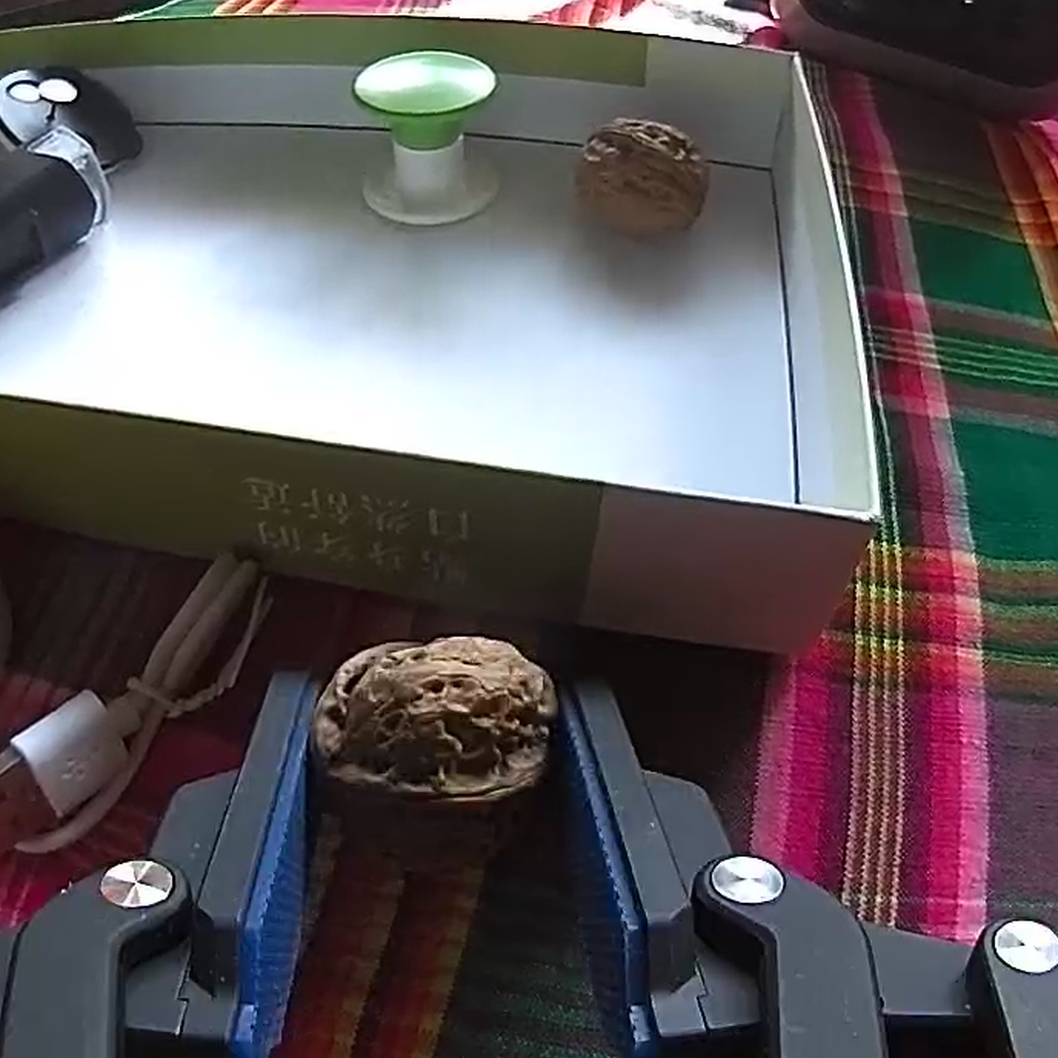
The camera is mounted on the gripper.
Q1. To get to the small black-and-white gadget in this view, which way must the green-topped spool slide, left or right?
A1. Left

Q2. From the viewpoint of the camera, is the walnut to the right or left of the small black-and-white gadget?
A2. Right

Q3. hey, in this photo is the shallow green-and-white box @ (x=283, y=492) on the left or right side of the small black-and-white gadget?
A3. Right

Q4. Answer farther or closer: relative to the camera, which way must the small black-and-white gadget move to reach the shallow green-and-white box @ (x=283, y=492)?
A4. Closer

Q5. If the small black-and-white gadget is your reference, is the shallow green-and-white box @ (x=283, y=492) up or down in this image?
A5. Down

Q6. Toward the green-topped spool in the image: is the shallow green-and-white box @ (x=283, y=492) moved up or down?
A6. Up

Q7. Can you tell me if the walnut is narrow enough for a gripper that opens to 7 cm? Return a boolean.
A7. True

